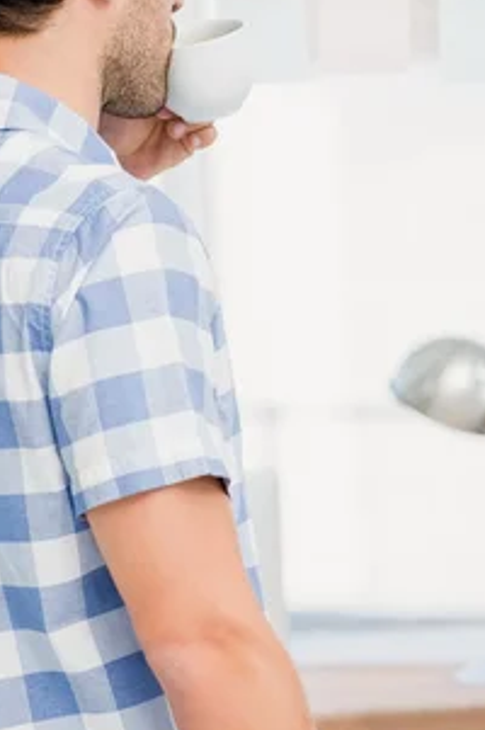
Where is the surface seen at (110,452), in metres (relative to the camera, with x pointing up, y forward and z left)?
(-0.04, 1.66, 0.06)

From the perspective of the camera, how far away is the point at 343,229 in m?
6.67

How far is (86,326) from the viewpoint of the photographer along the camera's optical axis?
1.67m

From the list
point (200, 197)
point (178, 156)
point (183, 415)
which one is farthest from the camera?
point (200, 197)

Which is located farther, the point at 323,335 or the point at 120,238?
the point at 323,335

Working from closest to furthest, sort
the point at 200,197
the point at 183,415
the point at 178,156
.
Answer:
1. the point at 183,415
2. the point at 178,156
3. the point at 200,197

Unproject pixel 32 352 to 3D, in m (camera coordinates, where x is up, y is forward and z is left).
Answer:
(0.01, 1.68, 0.10)

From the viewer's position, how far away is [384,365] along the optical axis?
6.76 metres

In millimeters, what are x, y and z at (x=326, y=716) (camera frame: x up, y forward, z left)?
(-347, 3423, -83)

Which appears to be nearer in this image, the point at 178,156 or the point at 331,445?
the point at 178,156

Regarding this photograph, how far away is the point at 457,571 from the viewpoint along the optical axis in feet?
22.8

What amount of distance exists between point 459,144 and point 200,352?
4.97 m

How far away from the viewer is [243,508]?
181 centimetres

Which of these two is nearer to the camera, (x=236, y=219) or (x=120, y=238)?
(x=120, y=238)

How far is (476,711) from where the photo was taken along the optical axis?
3501 mm

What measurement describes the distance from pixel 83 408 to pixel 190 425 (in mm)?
52

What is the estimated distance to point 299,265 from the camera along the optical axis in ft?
21.8

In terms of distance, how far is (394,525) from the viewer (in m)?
6.95

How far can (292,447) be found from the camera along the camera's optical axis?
6.90m

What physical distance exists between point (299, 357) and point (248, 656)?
200 inches

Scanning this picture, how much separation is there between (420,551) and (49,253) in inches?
207

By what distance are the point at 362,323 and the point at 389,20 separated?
1683mm

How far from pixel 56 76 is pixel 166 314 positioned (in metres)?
0.23
